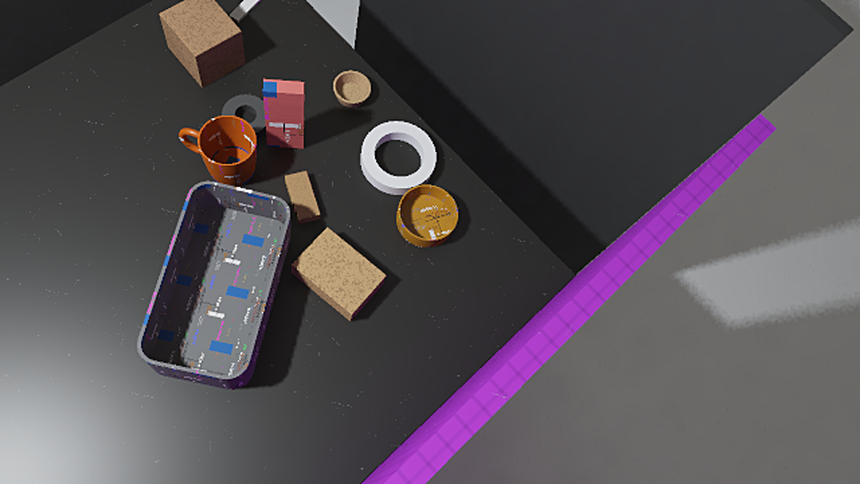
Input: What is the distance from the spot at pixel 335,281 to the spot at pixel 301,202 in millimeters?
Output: 136 mm.
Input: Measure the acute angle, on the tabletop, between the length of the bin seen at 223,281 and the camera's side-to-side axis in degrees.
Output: 80 degrees.
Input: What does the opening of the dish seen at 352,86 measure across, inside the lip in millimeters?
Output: 52 mm.
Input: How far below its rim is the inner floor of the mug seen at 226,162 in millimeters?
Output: 80 mm.
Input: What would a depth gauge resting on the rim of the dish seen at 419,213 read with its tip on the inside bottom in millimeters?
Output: 30 mm.
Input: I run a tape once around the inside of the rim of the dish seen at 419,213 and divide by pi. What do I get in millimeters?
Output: 85 mm.
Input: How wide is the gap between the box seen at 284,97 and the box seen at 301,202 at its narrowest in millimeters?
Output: 45 mm.
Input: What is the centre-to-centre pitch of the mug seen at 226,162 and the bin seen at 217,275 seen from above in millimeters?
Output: 192 mm.
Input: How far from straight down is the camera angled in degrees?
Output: 23 degrees.
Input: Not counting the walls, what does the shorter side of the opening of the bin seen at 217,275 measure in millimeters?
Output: 129 mm.
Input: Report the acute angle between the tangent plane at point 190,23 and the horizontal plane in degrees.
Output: 0 degrees.
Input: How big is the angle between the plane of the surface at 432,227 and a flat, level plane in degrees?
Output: 0 degrees.
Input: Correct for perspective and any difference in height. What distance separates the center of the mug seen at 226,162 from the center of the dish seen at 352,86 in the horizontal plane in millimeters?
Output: 222 mm.
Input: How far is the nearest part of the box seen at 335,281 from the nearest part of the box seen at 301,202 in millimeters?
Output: 28 mm.
